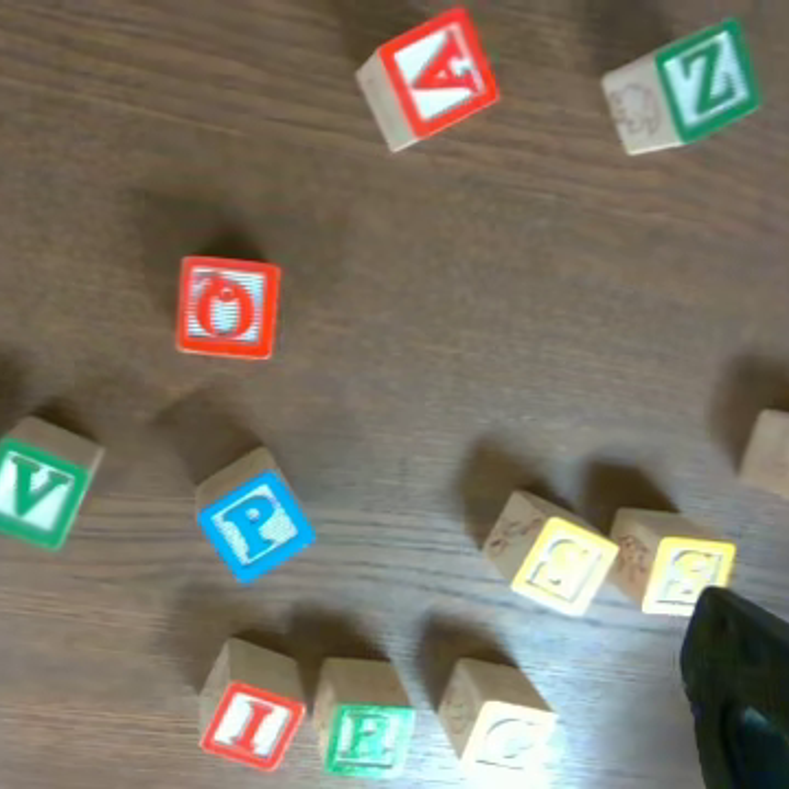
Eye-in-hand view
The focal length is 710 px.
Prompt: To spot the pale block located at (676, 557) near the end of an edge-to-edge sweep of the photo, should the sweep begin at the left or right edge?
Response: left

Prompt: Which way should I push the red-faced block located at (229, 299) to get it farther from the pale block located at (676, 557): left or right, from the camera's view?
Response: left

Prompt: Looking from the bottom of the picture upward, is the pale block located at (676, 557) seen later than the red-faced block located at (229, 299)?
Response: no

